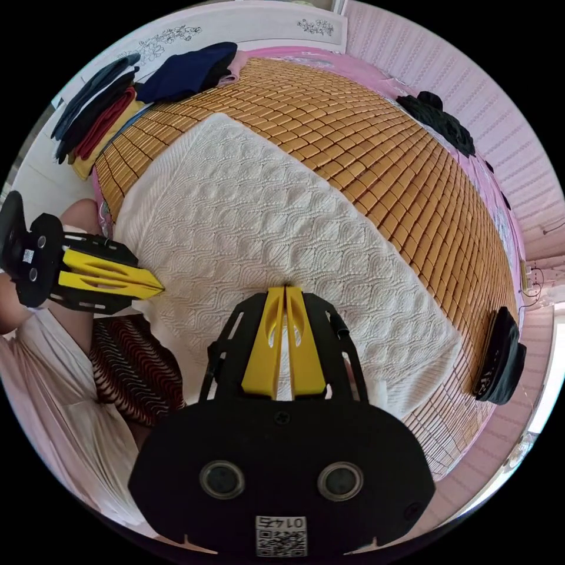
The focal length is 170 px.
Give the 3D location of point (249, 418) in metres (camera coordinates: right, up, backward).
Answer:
(-0.011, -0.042, -0.044)

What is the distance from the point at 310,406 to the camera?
0.047 meters

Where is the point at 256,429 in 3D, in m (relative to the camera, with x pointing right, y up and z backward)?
(-0.008, -0.044, -0.041)

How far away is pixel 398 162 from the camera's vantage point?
0.683 feet

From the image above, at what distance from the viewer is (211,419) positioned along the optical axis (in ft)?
0.137

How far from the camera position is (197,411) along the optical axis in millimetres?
43

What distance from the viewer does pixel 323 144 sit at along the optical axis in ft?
0.642

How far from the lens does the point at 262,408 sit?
0.047 metres

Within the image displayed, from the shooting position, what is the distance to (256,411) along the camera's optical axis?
46mm

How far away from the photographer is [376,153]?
0.205 meters

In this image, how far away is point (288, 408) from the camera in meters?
0.047

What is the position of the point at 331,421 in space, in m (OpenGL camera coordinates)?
(0.015, -0.043, -0.042)
